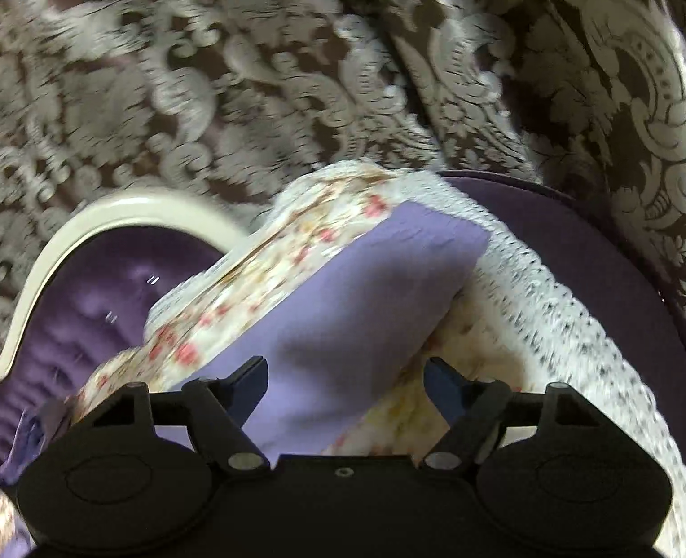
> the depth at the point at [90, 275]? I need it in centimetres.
37.2 cm
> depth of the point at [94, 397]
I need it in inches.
14.7 in
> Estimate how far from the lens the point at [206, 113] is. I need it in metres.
0.322 m
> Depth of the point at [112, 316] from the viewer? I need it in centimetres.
39.8 cm
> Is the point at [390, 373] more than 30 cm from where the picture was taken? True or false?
false
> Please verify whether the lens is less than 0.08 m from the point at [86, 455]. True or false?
true
